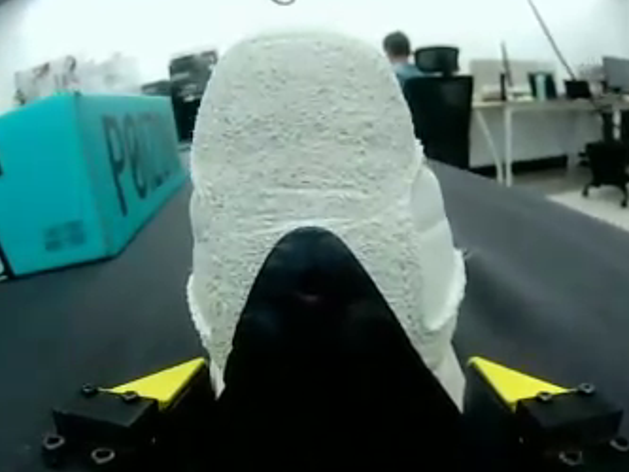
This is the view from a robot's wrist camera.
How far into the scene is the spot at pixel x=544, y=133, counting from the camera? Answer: Approximately 336.7 cm
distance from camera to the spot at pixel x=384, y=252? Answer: Approximately 7.9 cm
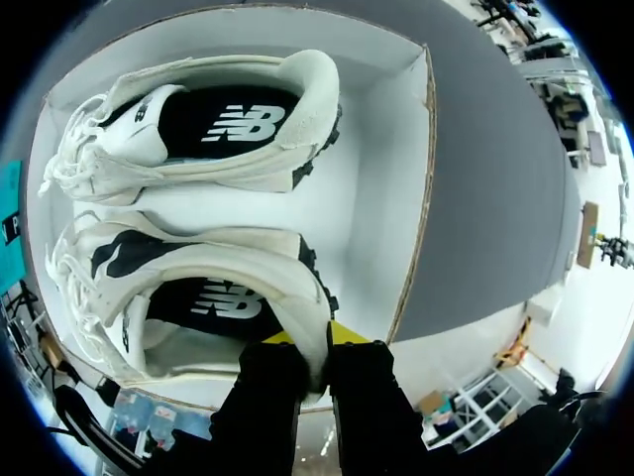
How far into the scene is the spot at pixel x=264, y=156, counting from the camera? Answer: Approximately 9.8 cm
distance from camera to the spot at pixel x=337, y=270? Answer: Approximately 21.1 cm
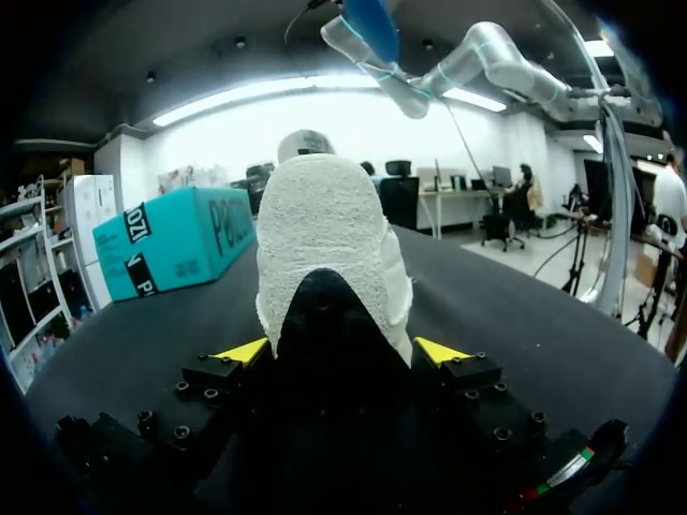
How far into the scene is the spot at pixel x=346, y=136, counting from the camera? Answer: Approximately 291.8 cm
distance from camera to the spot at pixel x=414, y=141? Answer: Approximately 310.6 cm
